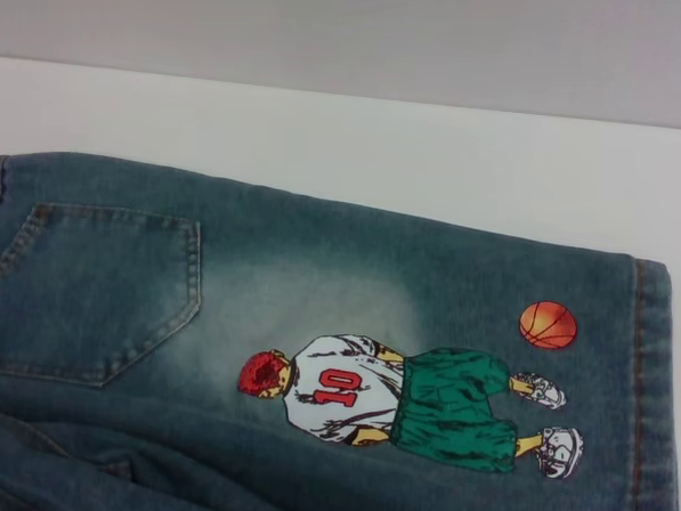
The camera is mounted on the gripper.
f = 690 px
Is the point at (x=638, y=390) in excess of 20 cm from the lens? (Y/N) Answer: Y
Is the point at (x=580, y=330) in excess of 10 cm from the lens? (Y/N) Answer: Y
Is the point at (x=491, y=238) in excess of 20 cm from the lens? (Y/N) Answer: Y
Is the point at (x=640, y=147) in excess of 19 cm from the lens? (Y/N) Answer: Y
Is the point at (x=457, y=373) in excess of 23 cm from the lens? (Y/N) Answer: Y
